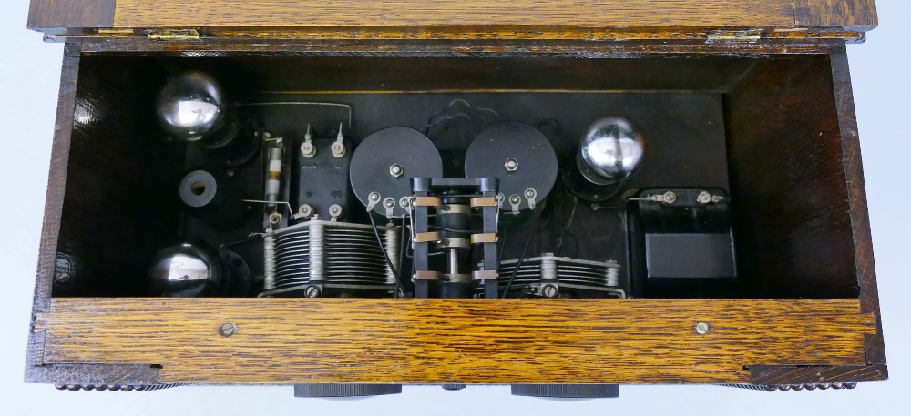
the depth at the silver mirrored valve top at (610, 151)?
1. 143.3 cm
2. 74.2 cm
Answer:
2.
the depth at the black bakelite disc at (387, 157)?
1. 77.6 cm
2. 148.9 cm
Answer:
1.
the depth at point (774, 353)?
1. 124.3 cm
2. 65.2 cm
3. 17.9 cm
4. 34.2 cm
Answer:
2.
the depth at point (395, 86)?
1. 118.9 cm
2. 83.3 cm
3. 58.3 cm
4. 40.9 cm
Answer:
2.
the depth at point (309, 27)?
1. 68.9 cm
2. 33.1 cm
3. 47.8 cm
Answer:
1.
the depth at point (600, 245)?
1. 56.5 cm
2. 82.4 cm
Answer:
2.
